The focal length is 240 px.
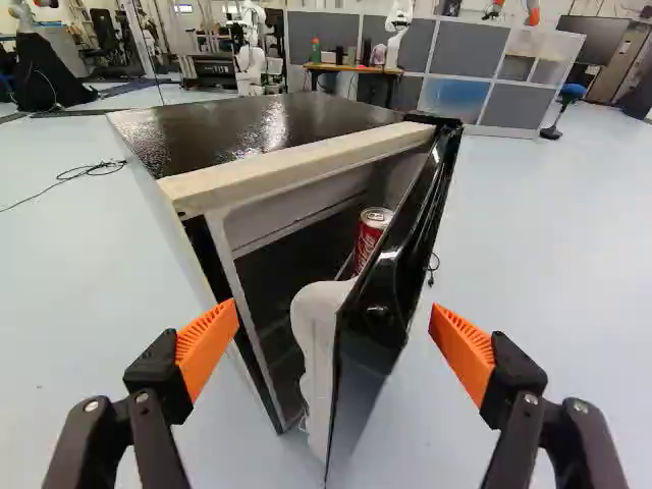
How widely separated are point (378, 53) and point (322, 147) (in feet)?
10.10

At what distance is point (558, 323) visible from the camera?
1095 mm

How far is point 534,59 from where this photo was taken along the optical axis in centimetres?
280.6

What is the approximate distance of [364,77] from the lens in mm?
2881

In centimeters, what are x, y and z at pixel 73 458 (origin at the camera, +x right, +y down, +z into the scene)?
(-8.8, 6.9, 7.7)

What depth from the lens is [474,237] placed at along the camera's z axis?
61.45 inches

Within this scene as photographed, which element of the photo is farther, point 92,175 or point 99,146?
point 99,146

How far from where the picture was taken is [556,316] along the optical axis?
112.4 cm

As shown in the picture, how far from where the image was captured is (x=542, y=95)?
3.03m

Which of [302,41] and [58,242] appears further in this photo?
[302,41]

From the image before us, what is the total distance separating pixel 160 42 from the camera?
18.210 ft

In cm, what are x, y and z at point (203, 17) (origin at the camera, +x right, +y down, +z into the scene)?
(-289.7, -516.9, 513.7)

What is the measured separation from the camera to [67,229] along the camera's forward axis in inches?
54.02

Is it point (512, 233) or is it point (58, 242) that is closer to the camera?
point (58, 242)

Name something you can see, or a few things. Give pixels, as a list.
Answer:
- red drink can (369, 242)

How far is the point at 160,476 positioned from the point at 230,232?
1.004 ft

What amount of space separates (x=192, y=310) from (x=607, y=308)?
77.48 inches

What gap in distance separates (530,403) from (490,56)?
4043 millimetres
